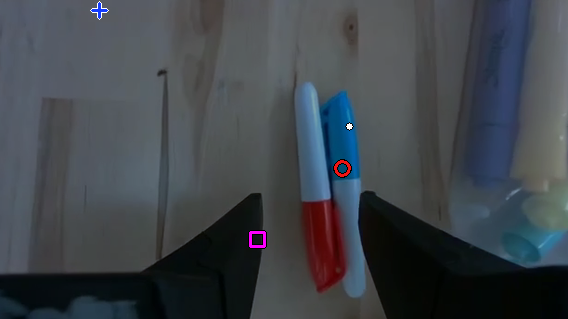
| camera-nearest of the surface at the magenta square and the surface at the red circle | The surface at the magenta square |
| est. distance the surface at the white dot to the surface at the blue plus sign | 112 millimeters |
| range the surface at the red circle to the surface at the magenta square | 53 millimeters |
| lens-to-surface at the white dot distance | 130 millimeters |
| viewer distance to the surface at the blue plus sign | 121 millimeters |
